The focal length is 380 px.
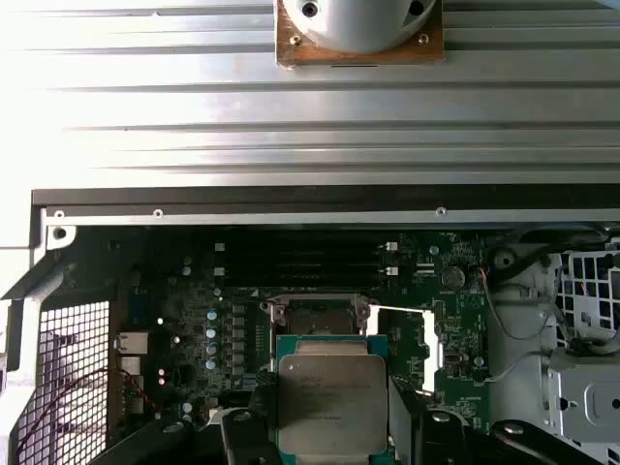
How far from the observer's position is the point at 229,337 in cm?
32.7

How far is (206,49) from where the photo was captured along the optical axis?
14.57 inches

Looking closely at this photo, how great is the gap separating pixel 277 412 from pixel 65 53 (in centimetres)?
40.9

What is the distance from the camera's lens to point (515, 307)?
1.122 feet

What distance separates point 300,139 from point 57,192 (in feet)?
0.722

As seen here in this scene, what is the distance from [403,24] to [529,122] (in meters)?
0.150

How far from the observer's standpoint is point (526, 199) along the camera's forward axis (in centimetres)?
18.3

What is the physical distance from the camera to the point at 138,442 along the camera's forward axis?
0.325ft

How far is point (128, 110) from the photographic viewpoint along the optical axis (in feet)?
1.203

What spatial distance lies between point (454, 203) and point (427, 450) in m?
0.120

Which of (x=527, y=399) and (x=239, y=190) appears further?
(x=527, y=399)

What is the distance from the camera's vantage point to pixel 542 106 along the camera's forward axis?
1.181 ft

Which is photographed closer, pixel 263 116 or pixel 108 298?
pixel 108 298

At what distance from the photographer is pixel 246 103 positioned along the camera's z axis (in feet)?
1.198

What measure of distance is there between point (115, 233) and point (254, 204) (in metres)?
0.122

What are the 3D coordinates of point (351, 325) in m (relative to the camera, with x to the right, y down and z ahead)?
(0.034, 0.075, 0.323)

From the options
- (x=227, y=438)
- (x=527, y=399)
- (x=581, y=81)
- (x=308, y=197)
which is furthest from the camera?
(x=581, y=81)

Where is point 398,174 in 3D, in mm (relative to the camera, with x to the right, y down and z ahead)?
(83, -59, 359)

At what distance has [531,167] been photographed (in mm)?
355

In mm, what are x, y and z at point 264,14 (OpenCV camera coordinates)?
(-45, -218, 372)

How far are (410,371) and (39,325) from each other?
26.8cm

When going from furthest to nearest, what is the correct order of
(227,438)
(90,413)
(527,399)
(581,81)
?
(581,81)
(527,399)
(90,413)
(227,438)

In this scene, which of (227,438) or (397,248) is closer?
(227,438)
